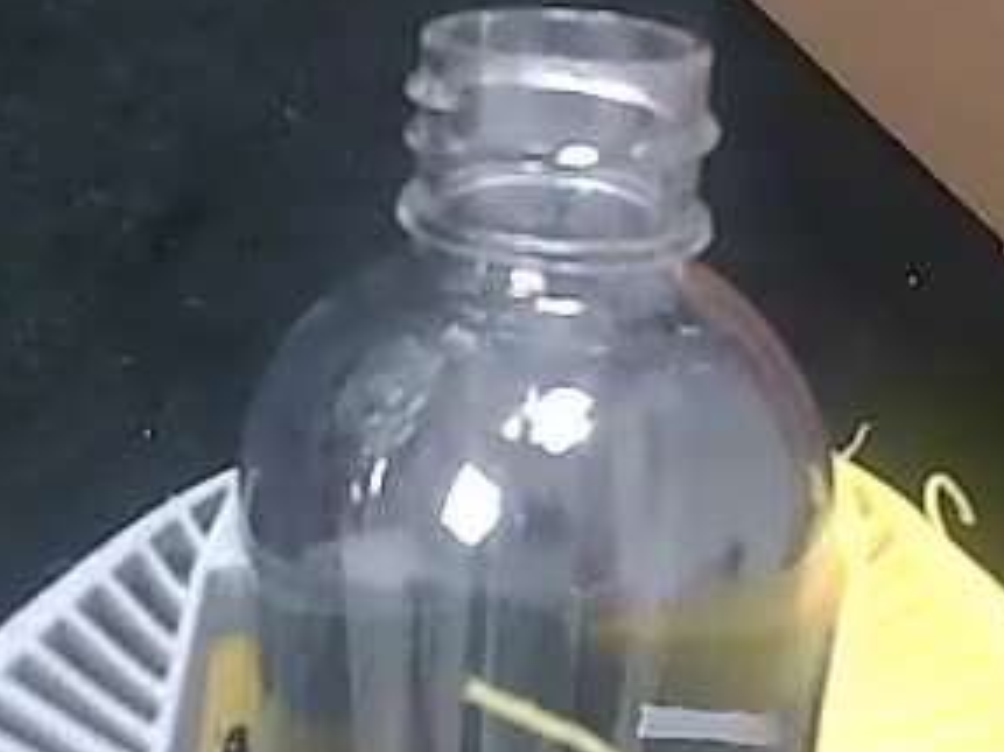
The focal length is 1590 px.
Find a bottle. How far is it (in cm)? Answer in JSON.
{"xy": [536, 459], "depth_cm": 10.3}
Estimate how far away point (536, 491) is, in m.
0.103
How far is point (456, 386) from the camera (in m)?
0.106
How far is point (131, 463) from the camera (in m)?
0.189
